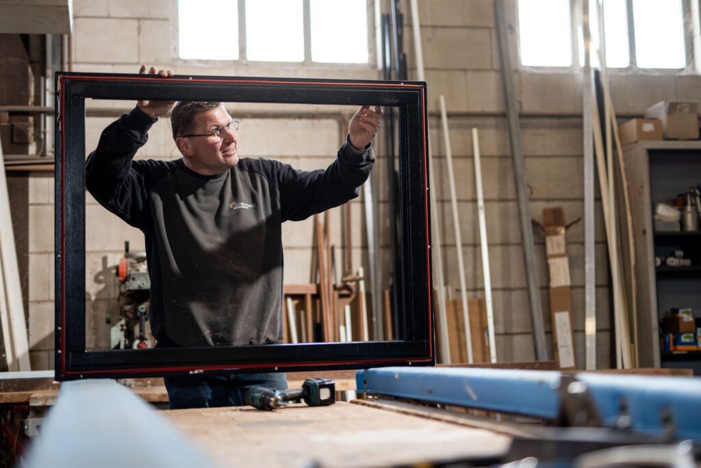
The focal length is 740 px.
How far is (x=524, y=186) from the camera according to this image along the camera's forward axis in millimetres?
4633

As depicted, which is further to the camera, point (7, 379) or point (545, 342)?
point (545, 342)

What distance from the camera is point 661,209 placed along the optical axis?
455cm

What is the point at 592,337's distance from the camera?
174 inches

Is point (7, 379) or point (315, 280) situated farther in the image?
point (315, 280)

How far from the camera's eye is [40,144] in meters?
4.32

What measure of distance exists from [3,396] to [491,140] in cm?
316

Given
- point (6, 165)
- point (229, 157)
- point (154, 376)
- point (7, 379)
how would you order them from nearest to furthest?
1. point (154, 376)
2. point (229, 157)
3. point (7, 379)
4. point (6, 165)

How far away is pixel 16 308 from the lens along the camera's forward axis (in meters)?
3.86

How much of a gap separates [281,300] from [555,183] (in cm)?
324

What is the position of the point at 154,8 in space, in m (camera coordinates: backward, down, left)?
(-4.50, -1.36, 1.19)

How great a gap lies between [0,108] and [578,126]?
11.6 ft

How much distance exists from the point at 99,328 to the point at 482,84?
2.79m

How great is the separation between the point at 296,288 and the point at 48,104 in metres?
1.83

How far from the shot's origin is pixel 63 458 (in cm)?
69

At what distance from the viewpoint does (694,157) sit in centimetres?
479

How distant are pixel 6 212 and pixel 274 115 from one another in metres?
1.63

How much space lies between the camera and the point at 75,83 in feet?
5.71

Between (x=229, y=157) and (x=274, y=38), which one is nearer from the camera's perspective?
(x=229, y=157)

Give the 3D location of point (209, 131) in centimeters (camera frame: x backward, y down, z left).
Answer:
(-211, -29, 40)

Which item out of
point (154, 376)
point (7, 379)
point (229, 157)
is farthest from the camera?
point (7, 379)

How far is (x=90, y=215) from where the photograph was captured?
434 centimetres

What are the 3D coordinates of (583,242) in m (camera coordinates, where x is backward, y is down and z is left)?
(-4.79, 0.05, -1.50)
